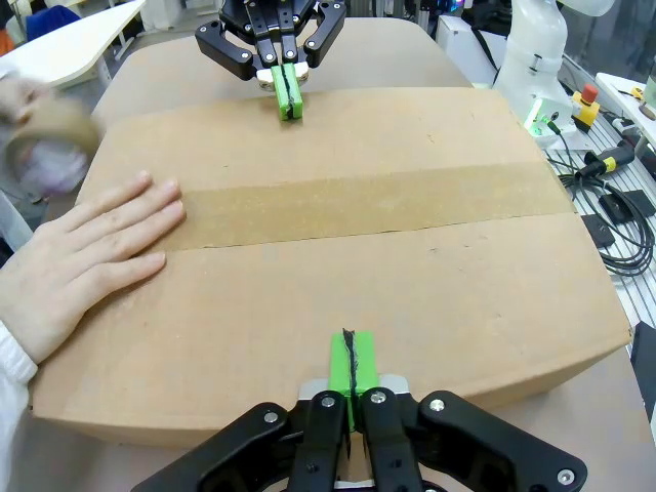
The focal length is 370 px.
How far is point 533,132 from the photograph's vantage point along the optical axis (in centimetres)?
62.9

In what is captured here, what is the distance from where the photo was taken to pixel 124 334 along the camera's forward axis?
0.174 metres

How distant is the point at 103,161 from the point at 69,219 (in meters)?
0.083

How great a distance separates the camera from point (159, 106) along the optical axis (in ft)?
1.575

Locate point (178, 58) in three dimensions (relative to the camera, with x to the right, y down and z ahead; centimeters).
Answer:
(-26.7, -34.5, 57.5)

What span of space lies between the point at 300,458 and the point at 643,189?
2.844 feet

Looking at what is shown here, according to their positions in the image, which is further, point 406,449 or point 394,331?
point 394,331

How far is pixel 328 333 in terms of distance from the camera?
0.574 ft

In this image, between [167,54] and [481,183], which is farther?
[167,54]

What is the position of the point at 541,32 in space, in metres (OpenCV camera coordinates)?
(0.375, -0.379, 0.489)

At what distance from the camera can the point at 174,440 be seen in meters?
0.171

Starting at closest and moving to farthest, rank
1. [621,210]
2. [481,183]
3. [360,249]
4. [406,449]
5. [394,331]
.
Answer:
[406,449]
[394,331]
[360,249]
[481,183]
[621,210]

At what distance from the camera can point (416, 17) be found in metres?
1.776

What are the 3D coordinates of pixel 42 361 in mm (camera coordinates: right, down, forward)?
(-161, 63, 160)

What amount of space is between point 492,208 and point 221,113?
0.216 meters

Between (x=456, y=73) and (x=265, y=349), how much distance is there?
1.750 feet

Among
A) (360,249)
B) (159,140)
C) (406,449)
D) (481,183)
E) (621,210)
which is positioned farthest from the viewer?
(621,210)

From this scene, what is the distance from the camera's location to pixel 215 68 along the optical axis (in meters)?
0.540

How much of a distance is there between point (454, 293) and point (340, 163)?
11.3 centimetres

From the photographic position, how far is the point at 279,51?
0.855 ft

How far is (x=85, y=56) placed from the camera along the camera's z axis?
68.5 cm

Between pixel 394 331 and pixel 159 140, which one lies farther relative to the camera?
pixel 159 140

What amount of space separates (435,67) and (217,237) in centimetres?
48.8
